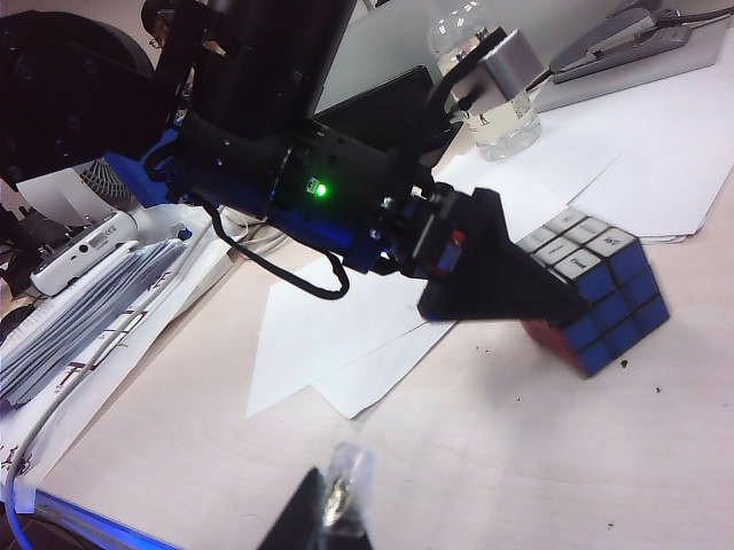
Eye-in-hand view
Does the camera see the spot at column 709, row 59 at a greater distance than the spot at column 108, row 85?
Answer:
yes
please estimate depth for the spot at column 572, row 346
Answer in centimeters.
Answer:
26.2cm, roughly.
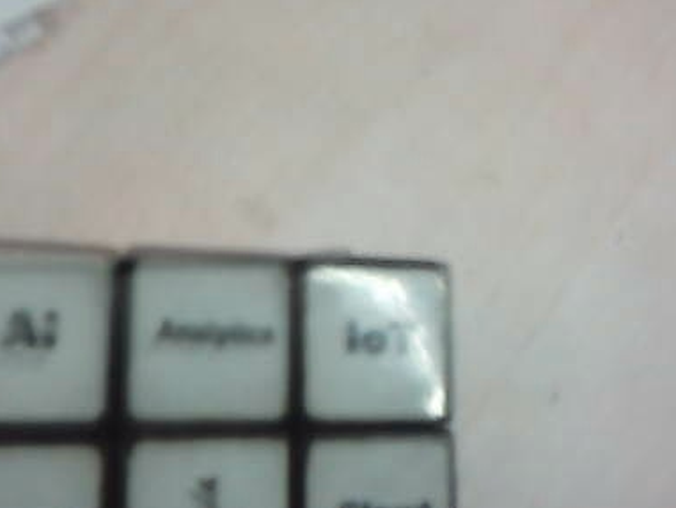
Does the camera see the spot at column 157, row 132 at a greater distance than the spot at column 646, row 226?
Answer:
no
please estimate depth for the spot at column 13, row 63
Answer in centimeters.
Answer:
13.1cm, roughly.
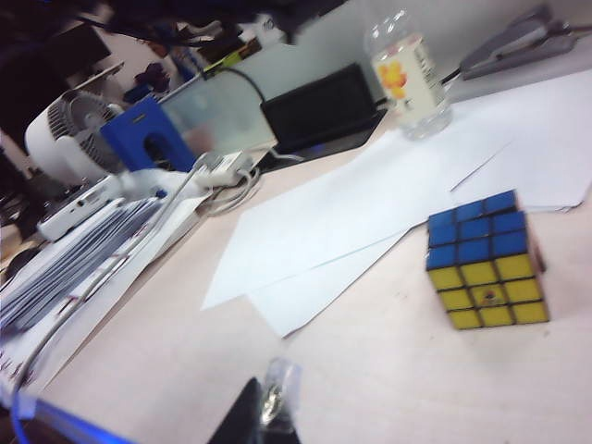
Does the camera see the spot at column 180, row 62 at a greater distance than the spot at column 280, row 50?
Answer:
yes
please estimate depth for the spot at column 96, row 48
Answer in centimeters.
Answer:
372.1cm, roughly.
